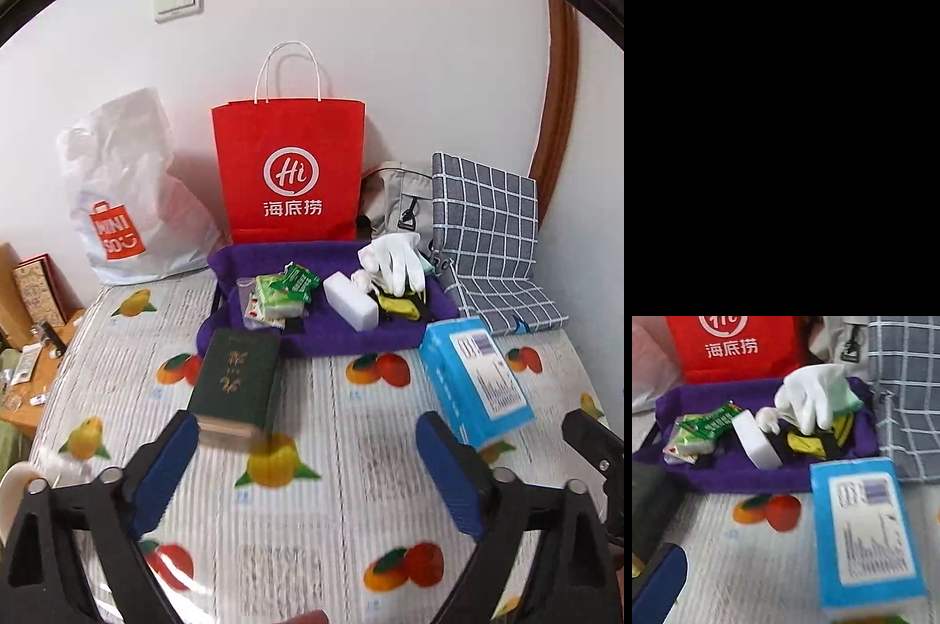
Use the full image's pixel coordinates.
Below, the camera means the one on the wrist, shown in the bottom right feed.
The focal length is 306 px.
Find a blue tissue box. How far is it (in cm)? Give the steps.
Location: (866, 534)
Edges: (814, 544), (912, 532)
Size in pixels = √((912 − 814)² + (544 − 532)²) = 99 px
Real size ≈ 8.9 cm
Depth = focal length × real size ÷ size in pixels = 306 × 8.9 ÷ 99 = 27.5 cm
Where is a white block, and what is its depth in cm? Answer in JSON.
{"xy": [755, 439], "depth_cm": 37.4}
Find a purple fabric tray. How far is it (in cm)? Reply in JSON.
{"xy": [730, 477], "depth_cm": 36.0}
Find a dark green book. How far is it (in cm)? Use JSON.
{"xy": [632, 514], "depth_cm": 29.2}
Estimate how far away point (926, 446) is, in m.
0.384
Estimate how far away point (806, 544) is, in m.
0.329
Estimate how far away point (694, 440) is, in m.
0.401
